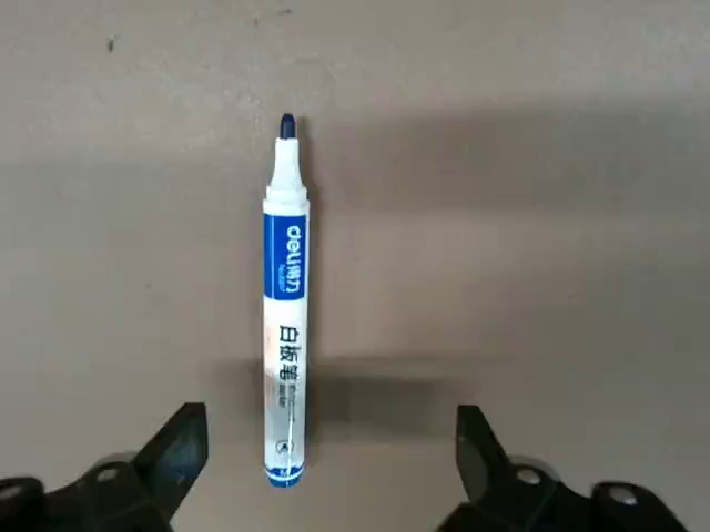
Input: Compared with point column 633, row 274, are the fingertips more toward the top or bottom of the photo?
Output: Bottom.
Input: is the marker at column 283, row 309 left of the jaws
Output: Yes.
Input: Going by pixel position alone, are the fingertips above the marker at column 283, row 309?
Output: No.
